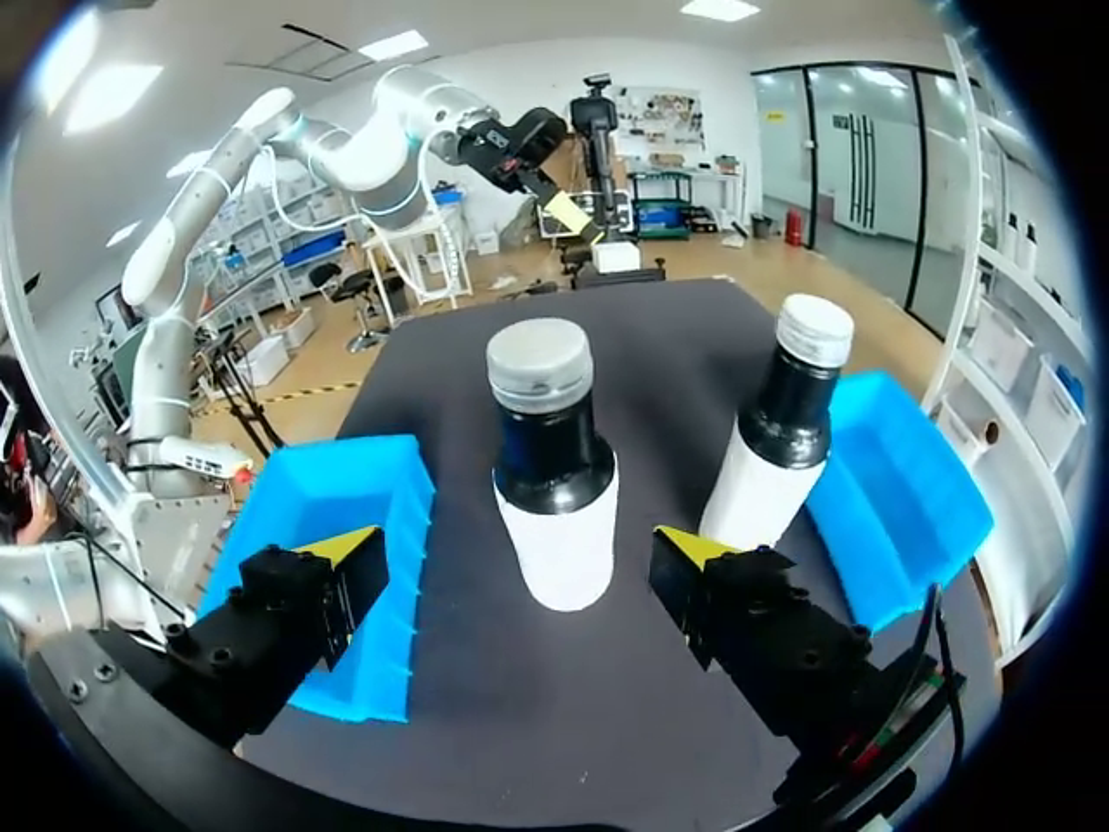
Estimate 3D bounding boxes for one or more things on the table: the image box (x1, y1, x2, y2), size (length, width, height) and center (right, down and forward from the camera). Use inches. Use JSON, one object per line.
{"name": "black and white bottle", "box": [487, 319, 619, 612], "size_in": [2.0, 1.9, 7.7], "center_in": [0.2, 2.3, 7.3]}

